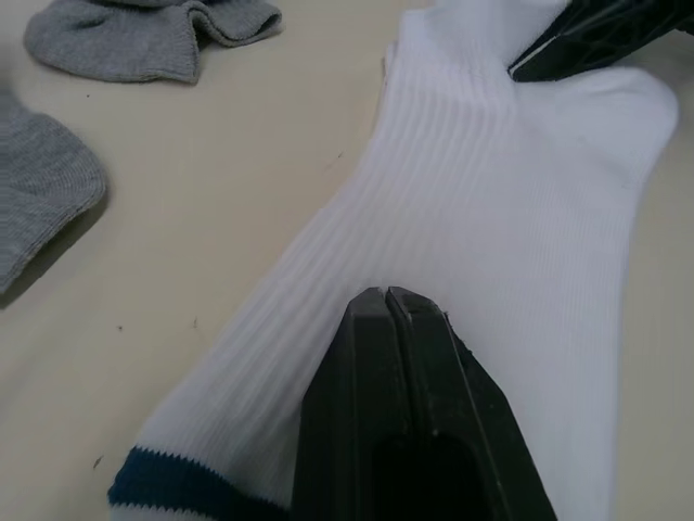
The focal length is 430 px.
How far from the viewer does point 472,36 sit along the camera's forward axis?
0.521 ft

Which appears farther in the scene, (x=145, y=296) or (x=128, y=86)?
(x=128, y=86)

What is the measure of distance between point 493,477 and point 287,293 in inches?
2.20

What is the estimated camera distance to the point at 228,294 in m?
0.104

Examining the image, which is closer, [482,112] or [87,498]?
[87,498]

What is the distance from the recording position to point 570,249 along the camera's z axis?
0.114 m

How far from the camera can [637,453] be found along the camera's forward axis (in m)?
0.087

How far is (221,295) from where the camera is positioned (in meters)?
0.104

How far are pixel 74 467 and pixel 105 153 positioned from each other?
9.3 centimetres

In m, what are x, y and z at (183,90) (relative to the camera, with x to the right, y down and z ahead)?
(-0.058, -0.061, 0.155)

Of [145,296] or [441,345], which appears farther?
[145,296]

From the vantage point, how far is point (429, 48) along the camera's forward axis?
15.8cm

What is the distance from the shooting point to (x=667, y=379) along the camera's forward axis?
0.096 meters

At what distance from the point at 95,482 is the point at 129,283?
0.046 meters

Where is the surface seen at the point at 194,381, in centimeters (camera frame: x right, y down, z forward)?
(-2.8, 2.2, 7.8)

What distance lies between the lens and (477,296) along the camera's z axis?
0.103m

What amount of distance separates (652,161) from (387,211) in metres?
0.090
